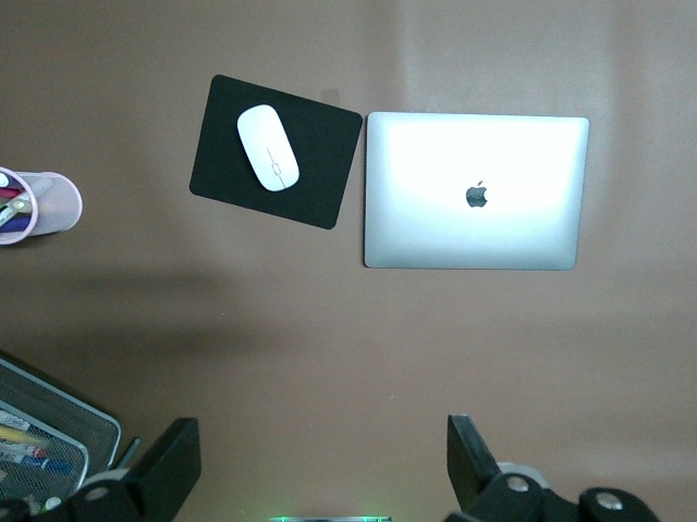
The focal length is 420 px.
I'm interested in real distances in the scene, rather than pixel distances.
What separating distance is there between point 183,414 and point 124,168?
372mm

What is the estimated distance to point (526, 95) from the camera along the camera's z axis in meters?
0.569

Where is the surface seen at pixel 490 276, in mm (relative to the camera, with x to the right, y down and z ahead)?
(201, 16, 612)

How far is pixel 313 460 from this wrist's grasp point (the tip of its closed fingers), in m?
0.553

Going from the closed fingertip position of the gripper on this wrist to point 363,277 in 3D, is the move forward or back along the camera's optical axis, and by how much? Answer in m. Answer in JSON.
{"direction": "forward", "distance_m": 0.445}

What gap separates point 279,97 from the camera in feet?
1.848

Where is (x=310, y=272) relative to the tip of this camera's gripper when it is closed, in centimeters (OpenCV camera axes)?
(-4.8, -5.3, 44.2)

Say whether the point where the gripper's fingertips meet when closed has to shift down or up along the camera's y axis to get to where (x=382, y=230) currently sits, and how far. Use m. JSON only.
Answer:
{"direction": "up", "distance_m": 0.112}

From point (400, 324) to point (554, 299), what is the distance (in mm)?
231

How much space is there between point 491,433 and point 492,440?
0.013 m

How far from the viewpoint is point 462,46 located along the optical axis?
1.827ft

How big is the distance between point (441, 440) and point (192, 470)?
0.585m

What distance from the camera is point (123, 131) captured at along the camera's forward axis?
1.861ft

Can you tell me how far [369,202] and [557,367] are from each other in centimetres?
37.9

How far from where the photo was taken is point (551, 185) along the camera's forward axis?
586mm

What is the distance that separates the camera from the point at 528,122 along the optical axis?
57.0 cm

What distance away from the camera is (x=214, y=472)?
0.658 meters

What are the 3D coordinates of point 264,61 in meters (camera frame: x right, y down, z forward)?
(-0.116, -0.271, 0.555)

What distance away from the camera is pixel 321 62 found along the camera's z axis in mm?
557

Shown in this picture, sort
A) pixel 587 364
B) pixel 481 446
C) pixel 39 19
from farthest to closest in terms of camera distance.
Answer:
pixel 587 364, pixel 39 19, pixel 481 446

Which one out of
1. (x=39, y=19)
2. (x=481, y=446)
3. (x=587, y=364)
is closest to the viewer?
(x=481, y=446)

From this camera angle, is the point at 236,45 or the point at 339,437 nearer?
the point at 236,45

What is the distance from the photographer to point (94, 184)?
22.79 inches

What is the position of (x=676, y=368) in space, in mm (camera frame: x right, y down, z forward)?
(499, 158, 642)

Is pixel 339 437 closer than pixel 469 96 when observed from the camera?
No

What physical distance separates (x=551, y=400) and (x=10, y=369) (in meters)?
0.793
